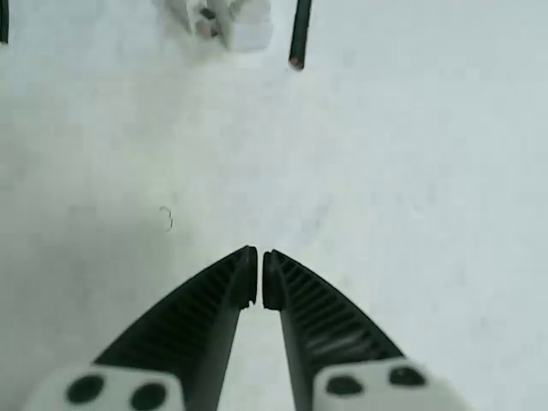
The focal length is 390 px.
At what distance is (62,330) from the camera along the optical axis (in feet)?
0.58

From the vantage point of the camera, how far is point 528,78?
281 mm

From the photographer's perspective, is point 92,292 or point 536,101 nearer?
point 92,292

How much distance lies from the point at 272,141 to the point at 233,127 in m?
0.02

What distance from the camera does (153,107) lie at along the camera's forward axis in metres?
0.22

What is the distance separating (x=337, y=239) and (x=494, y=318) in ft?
0.32

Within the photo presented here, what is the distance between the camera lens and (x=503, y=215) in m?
0.24

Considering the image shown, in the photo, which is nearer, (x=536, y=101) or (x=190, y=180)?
(x=190, y=180)

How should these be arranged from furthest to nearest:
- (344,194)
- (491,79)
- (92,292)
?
(491,79), (344,194), (92,292)

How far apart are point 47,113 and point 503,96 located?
0.29 m

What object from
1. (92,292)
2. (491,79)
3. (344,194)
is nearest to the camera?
(92,292)

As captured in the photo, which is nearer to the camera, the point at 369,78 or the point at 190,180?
the point at 190,180

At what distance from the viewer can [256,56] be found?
245mm

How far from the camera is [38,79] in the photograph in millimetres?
214

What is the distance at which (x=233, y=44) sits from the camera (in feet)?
0.80

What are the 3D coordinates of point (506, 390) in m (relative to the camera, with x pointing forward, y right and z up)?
(0.201, 0.123, -0.099)

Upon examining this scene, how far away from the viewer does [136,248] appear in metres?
0.19

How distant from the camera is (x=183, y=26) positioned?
24.3cm

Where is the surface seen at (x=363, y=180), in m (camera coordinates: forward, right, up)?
(0.227, 0.055, 0.011)

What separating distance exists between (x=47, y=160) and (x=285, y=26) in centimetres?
16.6

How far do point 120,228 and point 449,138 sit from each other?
20.5 cm

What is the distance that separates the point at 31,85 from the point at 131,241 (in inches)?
4.13

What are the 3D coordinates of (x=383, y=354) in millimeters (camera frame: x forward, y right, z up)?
(86, 25, -34)
